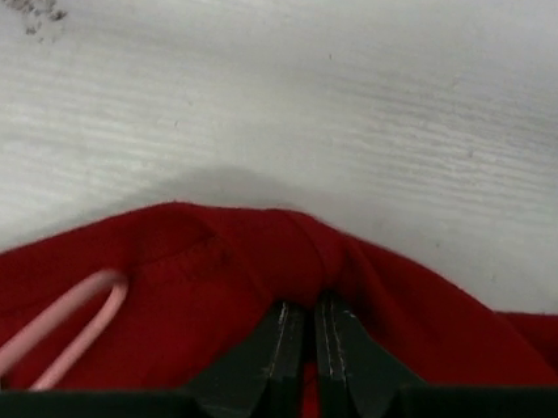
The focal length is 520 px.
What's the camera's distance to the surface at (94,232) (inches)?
5.7
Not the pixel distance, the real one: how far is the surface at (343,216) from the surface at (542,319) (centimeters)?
7.2
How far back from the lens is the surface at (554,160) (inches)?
6.0
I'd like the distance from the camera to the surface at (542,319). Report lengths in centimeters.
15.7
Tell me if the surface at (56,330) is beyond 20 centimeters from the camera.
no
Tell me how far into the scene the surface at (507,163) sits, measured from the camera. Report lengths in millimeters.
151
